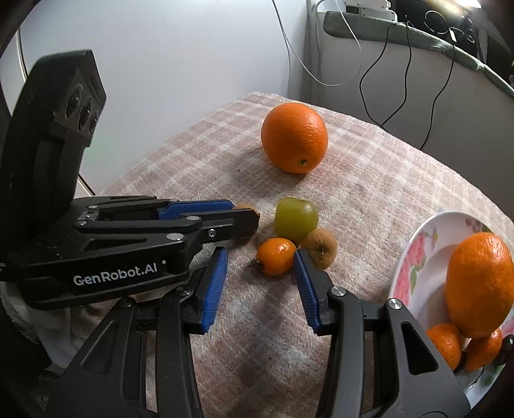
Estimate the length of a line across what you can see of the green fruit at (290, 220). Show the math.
True size ≈ 3.0 cm
Edge pixels: (274, 217), (317, 225)
Apparent size = √((317 − 274)² + (225 − 217)²) = 44 px
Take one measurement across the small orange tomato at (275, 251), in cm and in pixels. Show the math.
True size ≈ 2.5 cm
Edge pixels: (270, 275), (279, 237)
Apparent size = √((279 − 270)² + (275 − 237)²) = 39 px
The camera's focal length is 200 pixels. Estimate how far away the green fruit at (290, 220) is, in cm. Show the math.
Distance from the camera = focal length × true size ÷ apparent size = 200 × 3.0 ÷ 44 = 13.6 cm
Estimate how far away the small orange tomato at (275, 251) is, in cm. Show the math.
Distance from the camera = focal length × true size ÷ apparent size = 200 × 2.5 ÷ 39 = 12.8 cm
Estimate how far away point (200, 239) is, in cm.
9.6
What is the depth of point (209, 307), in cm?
7.2
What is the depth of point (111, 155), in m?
0.230
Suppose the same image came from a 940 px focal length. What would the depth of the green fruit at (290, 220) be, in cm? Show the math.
Distance from the camera = focal length × true size ÷ apparent size = 940 × 3.0 ÷ 44 = 64.1 cm
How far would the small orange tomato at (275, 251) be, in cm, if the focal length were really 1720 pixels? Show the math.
Distance from the camera = focal length × true size ÷ apparent size = 1720 × 2.5 ÷ 39 = 110.3 cm
